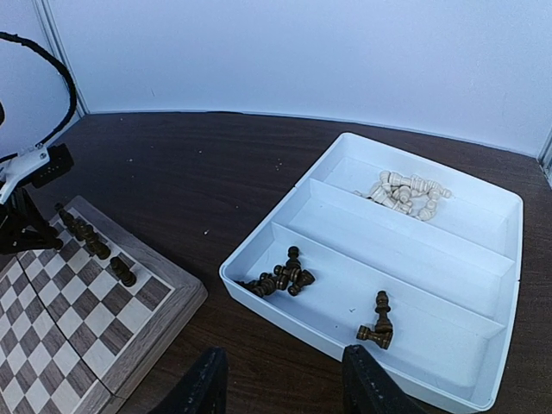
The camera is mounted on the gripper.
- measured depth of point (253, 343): 25.1 centimetres
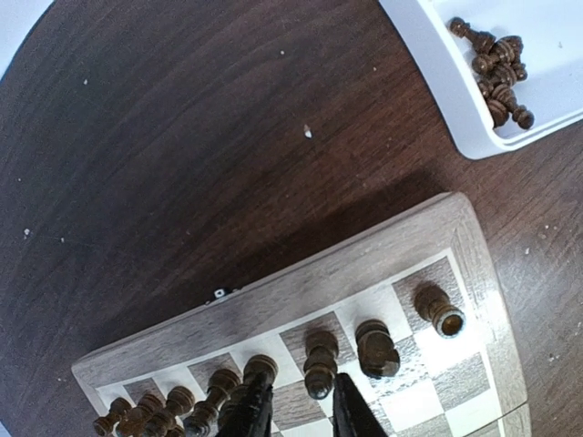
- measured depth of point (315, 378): 11.1 centimetres
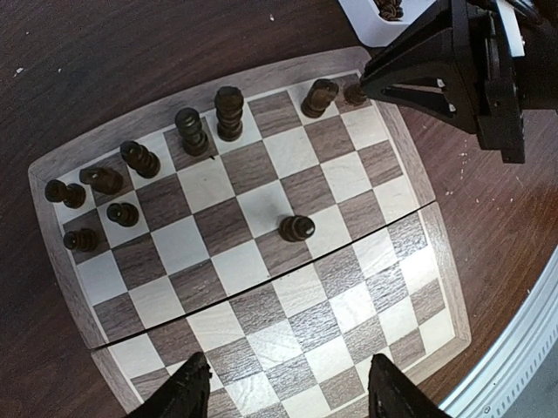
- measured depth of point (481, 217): 25.8 centimetres
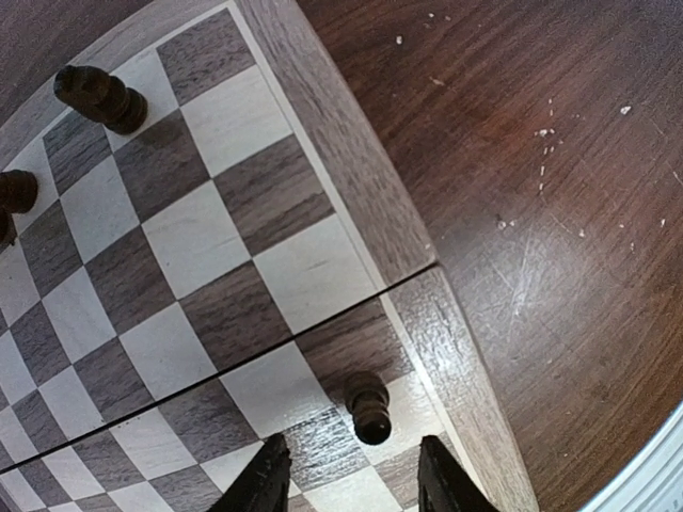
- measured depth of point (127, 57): 10.3 centimetres
